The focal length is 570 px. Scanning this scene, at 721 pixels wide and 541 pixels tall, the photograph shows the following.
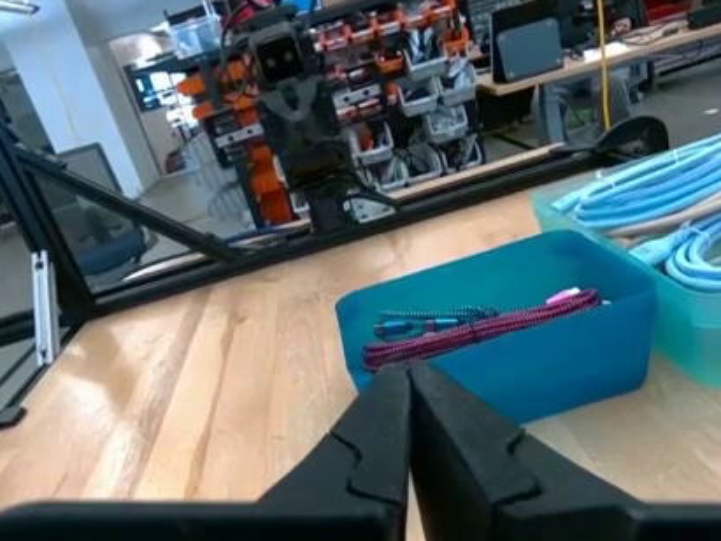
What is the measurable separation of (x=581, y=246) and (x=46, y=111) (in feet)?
14.326

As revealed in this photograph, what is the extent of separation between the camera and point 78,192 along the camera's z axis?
0.713 meters

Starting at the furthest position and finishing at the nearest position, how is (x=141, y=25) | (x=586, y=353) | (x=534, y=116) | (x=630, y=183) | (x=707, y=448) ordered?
(x=141, y=25) → (x=534, y=116) → (x=630, y=183) → (x=586, y=353) → (x=707, y=448)

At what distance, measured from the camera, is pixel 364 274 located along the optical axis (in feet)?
2.114

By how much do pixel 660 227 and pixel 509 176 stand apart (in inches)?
15.16

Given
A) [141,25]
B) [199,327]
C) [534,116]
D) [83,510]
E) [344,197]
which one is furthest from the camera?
[141,25]

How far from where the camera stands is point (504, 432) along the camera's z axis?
0.242ft

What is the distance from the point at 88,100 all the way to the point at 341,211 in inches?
152.33

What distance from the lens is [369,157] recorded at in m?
2.349

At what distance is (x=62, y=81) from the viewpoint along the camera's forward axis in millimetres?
3904

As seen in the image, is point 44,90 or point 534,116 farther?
point 44,90

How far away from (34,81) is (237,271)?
396.5 cm

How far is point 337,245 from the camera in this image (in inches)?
30.14

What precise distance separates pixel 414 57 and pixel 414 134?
0.318 metres

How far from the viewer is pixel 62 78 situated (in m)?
3.902

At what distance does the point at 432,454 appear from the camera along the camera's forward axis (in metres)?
0.080

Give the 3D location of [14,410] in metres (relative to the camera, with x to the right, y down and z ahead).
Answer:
(-0.344, 0.139, 0.551)

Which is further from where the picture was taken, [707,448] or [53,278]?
[53,278]

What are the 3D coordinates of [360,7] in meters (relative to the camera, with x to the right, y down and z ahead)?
(-0.001, -1.004, 2.205)

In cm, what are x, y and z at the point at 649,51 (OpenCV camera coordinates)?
(96.4, -72.7, 193.3)

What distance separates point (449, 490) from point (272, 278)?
0.655 m

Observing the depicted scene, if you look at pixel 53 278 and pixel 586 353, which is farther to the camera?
pixel 53 278

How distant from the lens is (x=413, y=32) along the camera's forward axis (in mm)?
2259
